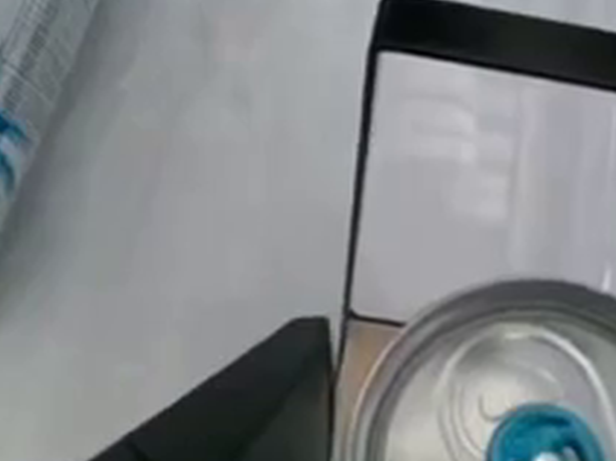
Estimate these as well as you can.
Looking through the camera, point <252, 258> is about 0.33 meters away.
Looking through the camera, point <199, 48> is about 0.37 meters away.
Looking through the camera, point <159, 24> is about 0.37 meters away.
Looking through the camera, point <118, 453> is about 0.07 meters away.
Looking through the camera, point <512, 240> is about 0.33 meters away.
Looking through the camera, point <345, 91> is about 0.36 meters away.
